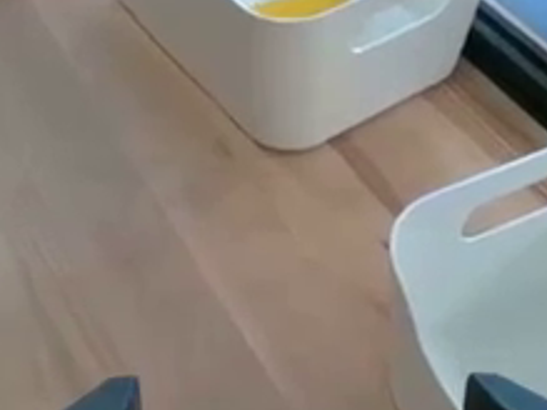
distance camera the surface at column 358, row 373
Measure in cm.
Approx. 31.8 centimetres
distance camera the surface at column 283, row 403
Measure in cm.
Approx. 30.9 centimetres
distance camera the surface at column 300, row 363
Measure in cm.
Approx. 32.1 centimetres
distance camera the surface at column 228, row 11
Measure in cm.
Approx. 34.8 centimetres
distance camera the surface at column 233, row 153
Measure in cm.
Approx. 39.6 centimetres
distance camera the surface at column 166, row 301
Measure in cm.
Approx. 33.9 centimetres
